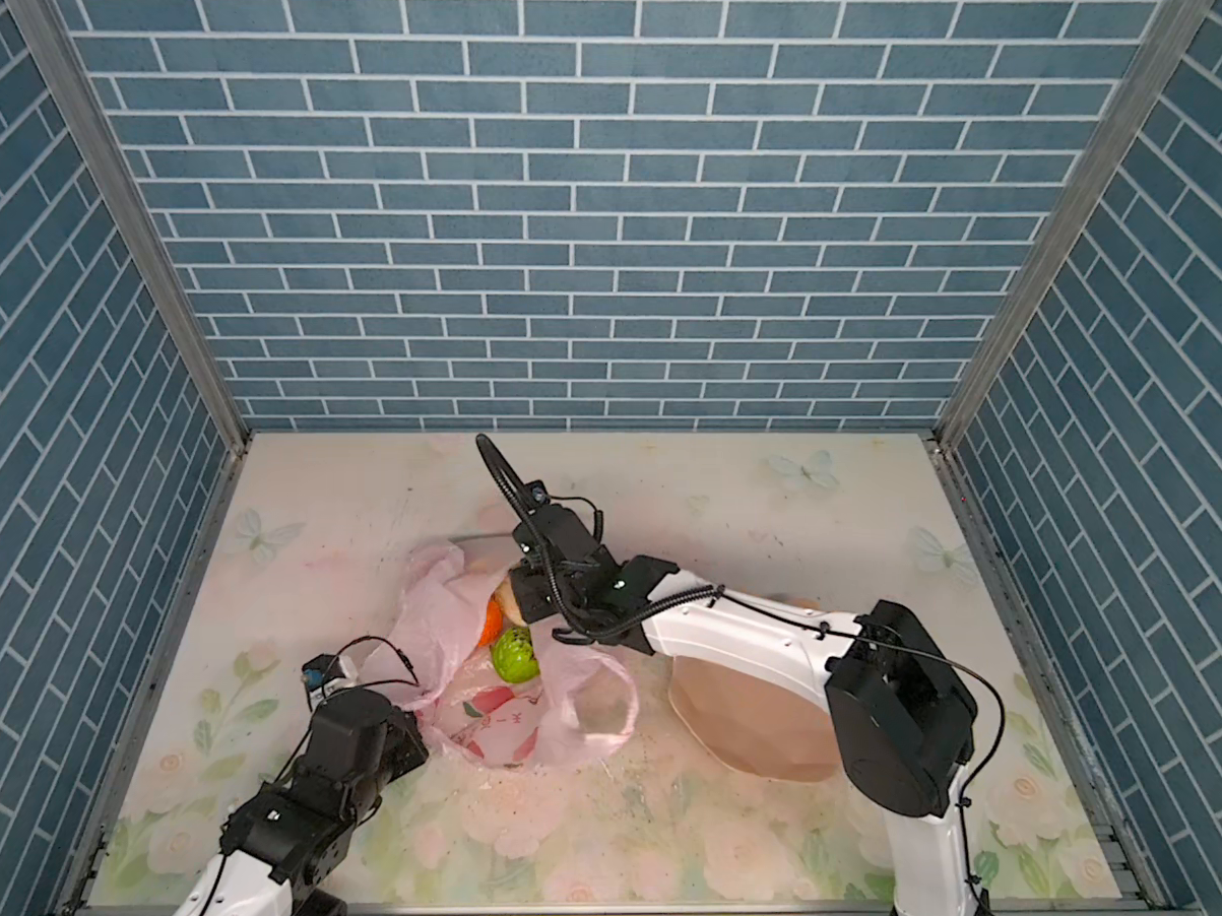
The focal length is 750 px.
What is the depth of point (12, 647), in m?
0.76
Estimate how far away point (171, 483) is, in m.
1.08
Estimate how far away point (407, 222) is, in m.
0.98
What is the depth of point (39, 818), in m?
0.80
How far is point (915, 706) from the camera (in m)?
0.54
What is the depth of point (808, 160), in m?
0.92
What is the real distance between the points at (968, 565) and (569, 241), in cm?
73.3
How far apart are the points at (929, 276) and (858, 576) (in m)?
0.43
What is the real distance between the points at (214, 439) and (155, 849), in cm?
64.0
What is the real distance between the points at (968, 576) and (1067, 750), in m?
0.25
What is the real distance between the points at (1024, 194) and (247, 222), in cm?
100.5
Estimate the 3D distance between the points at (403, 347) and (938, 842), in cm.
92.6
